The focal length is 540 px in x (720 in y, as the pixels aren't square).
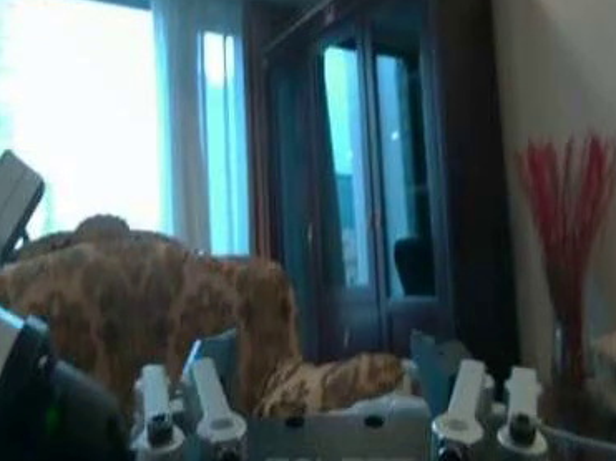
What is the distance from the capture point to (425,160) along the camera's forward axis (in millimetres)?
2449

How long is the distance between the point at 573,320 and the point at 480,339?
15.58 inches

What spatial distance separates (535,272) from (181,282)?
5.613 feet

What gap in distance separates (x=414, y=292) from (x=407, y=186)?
1.225 feet

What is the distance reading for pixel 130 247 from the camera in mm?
1379

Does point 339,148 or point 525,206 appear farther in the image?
point 339,148

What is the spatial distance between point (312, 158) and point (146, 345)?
2044mm

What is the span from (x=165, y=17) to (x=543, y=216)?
2581 mm

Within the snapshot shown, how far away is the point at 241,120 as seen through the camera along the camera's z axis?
3718 millimetres

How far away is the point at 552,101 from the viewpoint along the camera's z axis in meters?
2.36

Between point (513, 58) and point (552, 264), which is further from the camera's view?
point (513, 58)

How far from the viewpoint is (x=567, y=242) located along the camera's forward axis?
2.14m

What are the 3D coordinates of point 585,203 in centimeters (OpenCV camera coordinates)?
(108.8, -8.4, 214.3)

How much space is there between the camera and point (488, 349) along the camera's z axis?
94.38 inches

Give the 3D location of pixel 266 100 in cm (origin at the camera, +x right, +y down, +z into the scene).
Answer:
(-29.5, -69.3, 376.6)

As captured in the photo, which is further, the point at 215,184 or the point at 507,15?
the point at 215,184

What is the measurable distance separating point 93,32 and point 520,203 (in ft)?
8.95

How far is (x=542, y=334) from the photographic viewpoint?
95.80 inches

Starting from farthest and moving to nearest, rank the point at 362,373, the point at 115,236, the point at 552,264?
the point at 552,264
the point at 115,236
the point at 362,373

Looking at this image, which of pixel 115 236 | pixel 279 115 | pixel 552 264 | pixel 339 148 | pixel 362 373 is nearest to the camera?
pixel 362 373

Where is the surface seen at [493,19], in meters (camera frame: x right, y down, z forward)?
(0.900, -0.772, 2.588)

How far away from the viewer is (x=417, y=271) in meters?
2.50

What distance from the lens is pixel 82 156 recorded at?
133.60 inches
